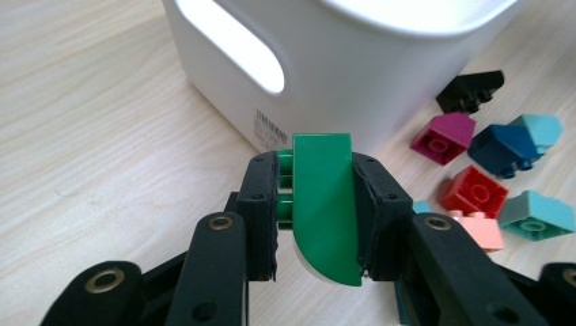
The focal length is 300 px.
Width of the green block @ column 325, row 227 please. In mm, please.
19

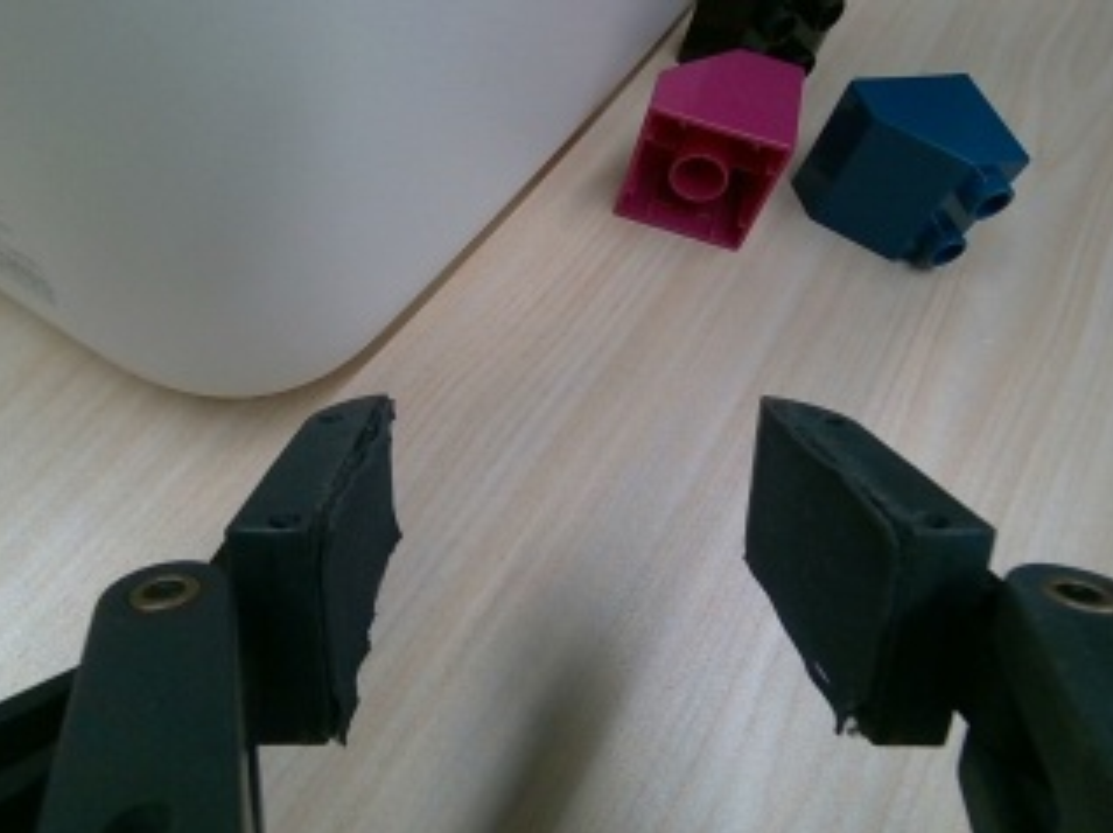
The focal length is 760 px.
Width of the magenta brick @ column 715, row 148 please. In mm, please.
31

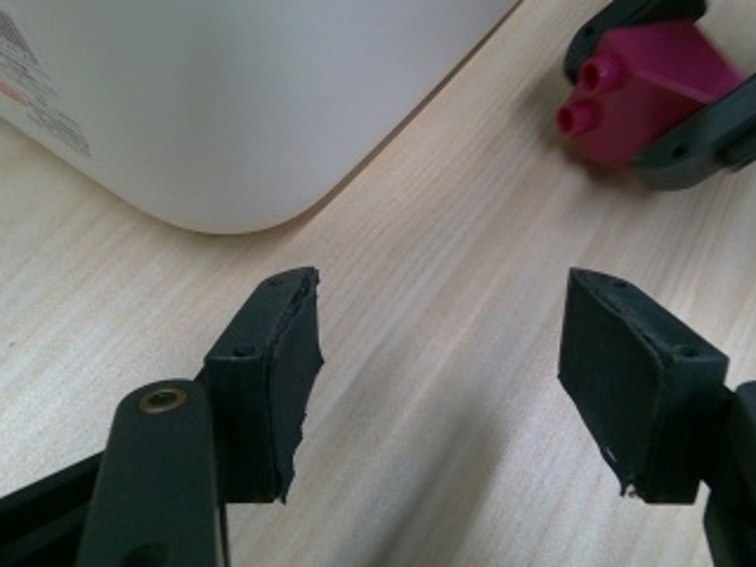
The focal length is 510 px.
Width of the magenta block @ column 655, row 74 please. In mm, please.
30

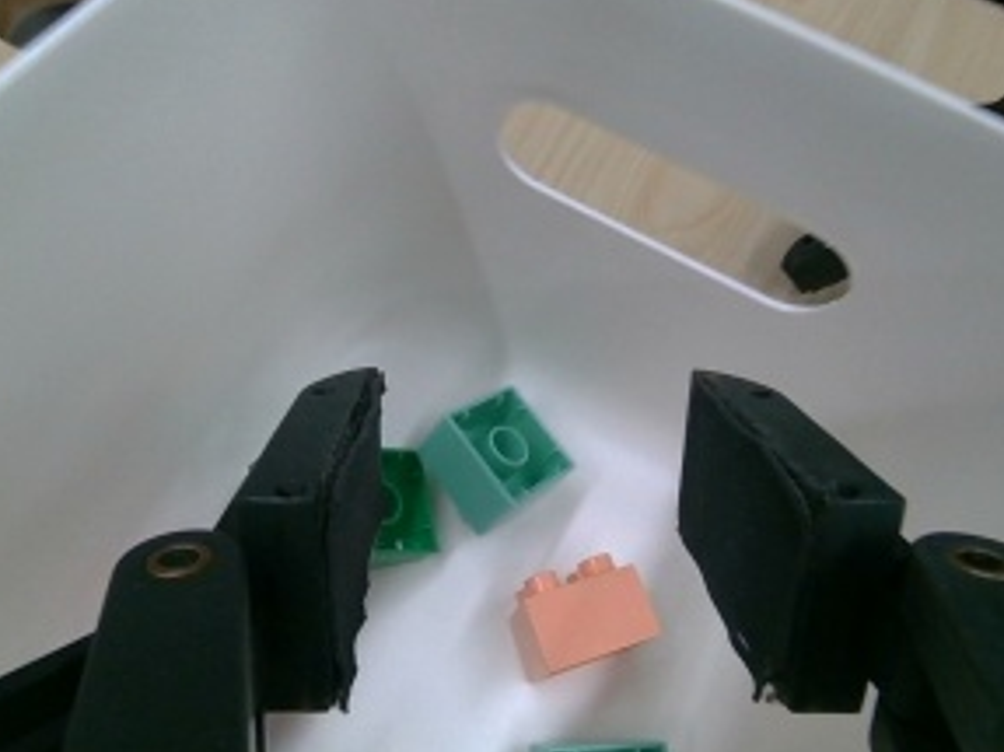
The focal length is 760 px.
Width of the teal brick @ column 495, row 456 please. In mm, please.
34

